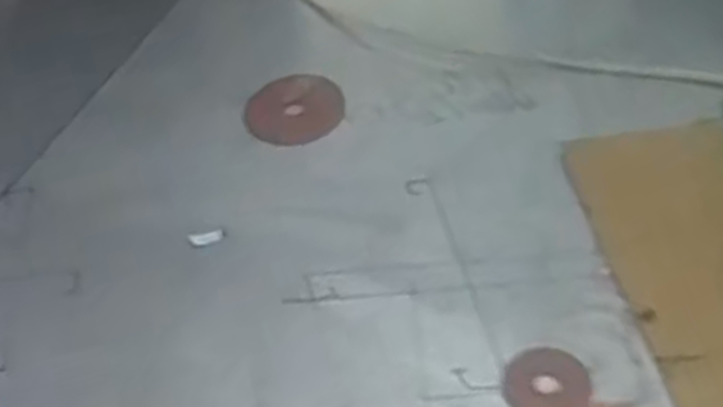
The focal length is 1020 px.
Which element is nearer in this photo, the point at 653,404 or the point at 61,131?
the point at 653,404

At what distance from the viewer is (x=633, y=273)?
0.813 metres

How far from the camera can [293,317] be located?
2.612 ft

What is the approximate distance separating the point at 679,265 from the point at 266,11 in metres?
0.499

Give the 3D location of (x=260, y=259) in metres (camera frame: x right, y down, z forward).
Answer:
(-0.084, 0.047, 0.837)

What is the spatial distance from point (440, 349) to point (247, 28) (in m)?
0.441

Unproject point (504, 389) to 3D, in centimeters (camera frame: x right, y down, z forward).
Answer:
(10.2, 13.4, 74.0)

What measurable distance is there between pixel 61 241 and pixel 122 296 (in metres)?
0.090

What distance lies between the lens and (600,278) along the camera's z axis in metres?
0.810

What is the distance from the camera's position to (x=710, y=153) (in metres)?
0.865

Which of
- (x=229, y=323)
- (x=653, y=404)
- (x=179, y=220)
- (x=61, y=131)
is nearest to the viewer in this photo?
(x=653, y=404)

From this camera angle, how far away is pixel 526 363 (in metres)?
0.755

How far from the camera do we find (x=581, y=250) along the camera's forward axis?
83.5cm

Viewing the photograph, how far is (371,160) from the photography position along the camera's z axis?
91.5 cm

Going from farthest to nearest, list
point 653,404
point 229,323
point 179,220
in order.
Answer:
point 179,220
point 229,323
point 653,404

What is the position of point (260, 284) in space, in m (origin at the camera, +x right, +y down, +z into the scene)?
(-0.083, 0.066, 0.821)

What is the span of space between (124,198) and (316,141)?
0.183m

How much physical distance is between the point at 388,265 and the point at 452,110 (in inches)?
7.74

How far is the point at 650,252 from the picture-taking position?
2.673 ft

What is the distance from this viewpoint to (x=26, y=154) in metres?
0.949

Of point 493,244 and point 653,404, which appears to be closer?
point 653,404

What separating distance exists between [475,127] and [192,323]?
1.053 ft

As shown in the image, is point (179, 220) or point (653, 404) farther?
point (179, 220)
